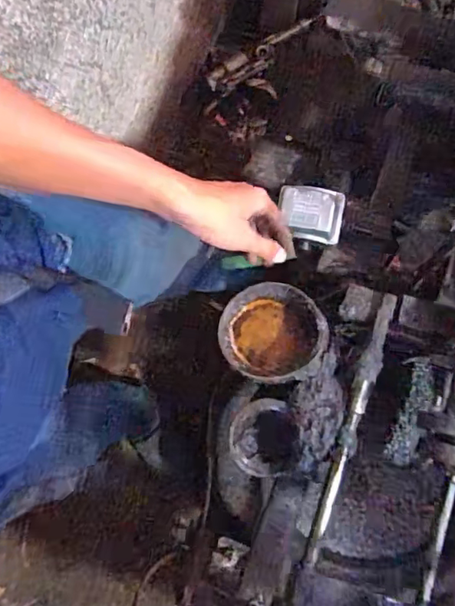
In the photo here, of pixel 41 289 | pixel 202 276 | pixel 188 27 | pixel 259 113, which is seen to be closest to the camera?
pixel 41 289

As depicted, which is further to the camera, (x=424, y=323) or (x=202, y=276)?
(x=202, y=276)

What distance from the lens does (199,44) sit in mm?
1339

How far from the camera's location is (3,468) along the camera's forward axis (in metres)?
0.493

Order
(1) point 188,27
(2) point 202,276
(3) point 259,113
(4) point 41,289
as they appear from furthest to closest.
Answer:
(3) point 259,113 > (1) point 188,27 > (2) point 202,276 > (4) point 41,289

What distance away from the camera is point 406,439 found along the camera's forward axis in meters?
0.703

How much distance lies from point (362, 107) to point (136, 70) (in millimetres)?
599

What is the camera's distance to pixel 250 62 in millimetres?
1385

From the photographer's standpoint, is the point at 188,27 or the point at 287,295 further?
the point at 188,27

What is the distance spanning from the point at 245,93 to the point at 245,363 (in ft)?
3.215

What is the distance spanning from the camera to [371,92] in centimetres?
138.1

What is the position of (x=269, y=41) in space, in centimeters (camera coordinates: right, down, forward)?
(11.0, -68.6, 136.6)

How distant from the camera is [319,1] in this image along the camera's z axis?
134.4 cm

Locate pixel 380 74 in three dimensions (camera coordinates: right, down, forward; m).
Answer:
(0.405, -0.603, 1.360)

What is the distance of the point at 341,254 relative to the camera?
72.9cm

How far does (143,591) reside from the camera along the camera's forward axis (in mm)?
1265

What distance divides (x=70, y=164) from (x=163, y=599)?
1.087m

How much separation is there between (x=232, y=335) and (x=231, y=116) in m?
0.934

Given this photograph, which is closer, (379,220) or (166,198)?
(166,198)

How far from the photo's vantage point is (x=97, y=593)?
1.282m

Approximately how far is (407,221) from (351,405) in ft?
0.867

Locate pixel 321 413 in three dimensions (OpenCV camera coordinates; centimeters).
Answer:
(10.4, 11.8, 61.4)

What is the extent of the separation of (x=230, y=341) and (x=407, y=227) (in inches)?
10.92
